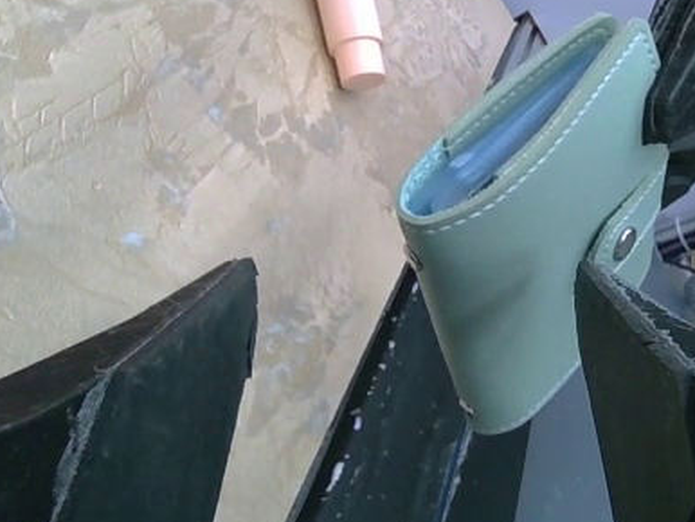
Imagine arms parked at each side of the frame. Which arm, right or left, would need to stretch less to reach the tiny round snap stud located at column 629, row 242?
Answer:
right
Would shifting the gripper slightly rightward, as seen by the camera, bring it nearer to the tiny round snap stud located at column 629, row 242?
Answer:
yes
